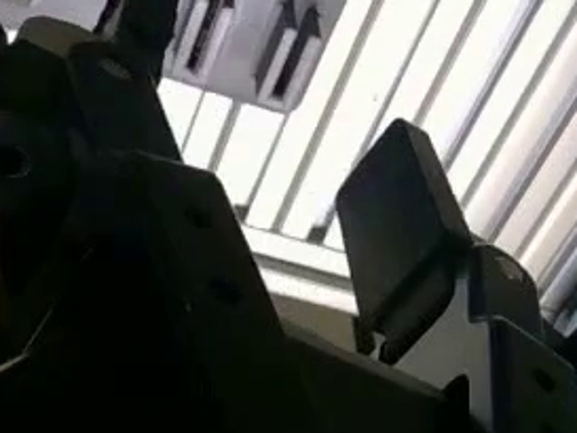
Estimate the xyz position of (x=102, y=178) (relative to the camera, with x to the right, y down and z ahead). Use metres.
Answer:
(-0.021, -0.004, 0.093)

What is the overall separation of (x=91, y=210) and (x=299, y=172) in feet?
0.972

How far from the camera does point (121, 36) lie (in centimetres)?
12.5

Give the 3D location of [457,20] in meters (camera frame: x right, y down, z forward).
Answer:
(0.070, -0.082, 0.345)

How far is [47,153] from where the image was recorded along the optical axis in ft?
0.317

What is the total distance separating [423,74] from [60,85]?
27.3cm

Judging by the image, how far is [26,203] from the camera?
0.098 meters

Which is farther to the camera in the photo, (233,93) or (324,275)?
(324,275)

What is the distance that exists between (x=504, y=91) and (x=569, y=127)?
3.7 cm

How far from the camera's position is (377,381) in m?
0.092

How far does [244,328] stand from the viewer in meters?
0.078

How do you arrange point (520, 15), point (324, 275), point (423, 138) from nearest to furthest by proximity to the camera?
point (423, 138) → point (520, 15) → point (324, 275)

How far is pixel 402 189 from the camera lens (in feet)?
0.464

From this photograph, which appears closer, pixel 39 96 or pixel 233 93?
pixel 39 96

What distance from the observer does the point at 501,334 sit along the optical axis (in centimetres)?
10.1

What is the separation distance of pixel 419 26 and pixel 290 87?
0.063 m

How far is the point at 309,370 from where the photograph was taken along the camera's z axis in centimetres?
8.8

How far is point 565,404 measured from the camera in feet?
0.308

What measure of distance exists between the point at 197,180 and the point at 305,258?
0.326 meters

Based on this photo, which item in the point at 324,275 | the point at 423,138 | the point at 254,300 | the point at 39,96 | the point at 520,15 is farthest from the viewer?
the point at 324,275

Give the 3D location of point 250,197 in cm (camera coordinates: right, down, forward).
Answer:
(-1.8, -0.9, 39.5)

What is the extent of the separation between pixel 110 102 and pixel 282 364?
1.74 inches
